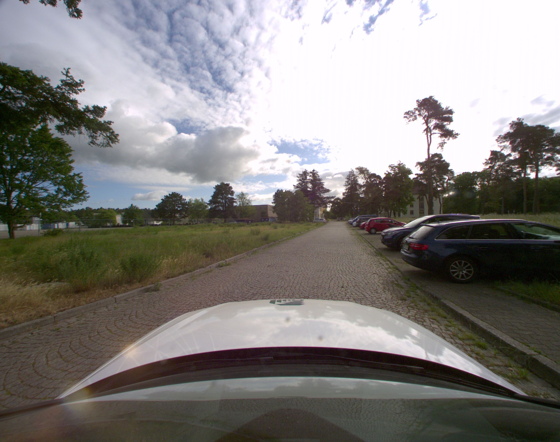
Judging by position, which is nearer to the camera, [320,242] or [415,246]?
[415,246]

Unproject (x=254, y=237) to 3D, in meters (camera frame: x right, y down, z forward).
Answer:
(-1.97, 1.16, 13.96)

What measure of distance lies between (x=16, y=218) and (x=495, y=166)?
346 feet

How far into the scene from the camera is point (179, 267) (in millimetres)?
6657

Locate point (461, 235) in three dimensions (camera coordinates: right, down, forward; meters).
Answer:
(4.28, 0.37, 5.05)

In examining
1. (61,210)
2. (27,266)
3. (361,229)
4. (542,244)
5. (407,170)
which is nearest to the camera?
(542,244)

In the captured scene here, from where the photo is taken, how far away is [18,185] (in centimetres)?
1711

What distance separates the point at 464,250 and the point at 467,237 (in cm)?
33

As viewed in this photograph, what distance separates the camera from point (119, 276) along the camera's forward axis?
17.3ft

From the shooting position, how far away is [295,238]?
17.2 meters

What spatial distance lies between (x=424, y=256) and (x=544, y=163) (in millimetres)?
66203

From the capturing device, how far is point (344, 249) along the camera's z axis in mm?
9899

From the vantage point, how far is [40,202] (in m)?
17.9

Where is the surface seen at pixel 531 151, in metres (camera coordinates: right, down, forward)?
(52.20, -14.19, 44.21)

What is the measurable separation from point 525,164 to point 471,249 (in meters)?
58.3

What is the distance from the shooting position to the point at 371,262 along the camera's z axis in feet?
24.1

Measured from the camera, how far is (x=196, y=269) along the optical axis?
22.2ft

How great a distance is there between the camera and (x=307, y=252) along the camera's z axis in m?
9.44

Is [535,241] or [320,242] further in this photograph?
[320,242]

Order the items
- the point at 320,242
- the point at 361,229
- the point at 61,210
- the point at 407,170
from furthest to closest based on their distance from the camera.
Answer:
the point at 407,170 > the point at 361,229 > the point at 61,210 > the point at 320,242

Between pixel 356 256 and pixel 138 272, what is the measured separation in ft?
24.0

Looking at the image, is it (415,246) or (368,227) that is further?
(368,227)

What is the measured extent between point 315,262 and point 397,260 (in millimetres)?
2941
